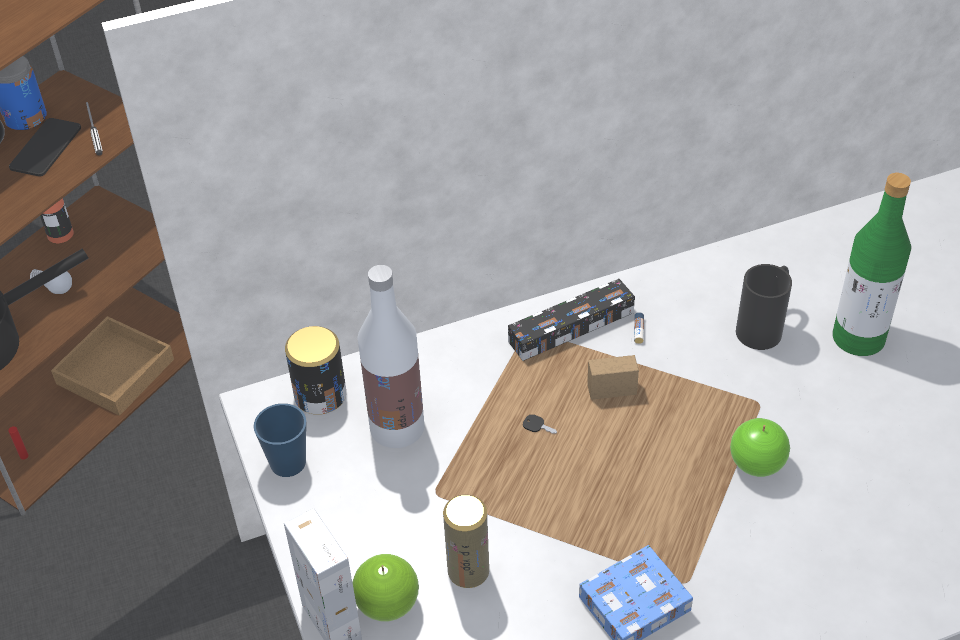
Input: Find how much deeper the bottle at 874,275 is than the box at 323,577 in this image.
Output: roughly 0.31 m
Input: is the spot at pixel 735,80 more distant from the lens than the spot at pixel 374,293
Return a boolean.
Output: true
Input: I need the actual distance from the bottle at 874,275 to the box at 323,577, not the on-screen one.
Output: roughly 0.85 m
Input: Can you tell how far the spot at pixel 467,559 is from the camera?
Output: roughly 1.71 m
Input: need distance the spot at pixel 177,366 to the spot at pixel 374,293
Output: roughly 1.37 m
